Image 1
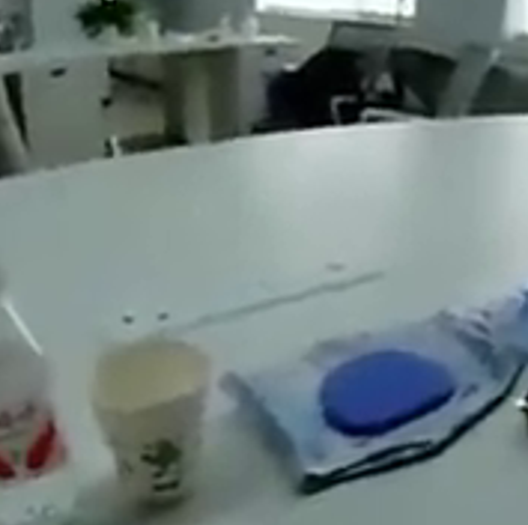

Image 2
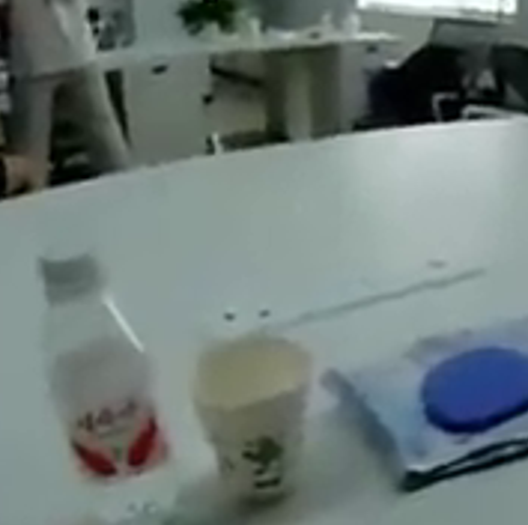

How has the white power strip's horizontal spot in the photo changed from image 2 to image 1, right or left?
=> Left.
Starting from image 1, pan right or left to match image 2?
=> Left.
